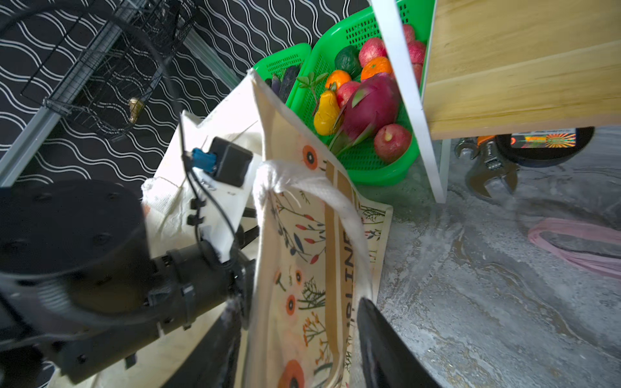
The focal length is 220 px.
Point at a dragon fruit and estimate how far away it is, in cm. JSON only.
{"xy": [369, 111], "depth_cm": 36.7}
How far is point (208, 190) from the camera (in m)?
0.189
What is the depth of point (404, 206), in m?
0.349
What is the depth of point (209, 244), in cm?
19.2
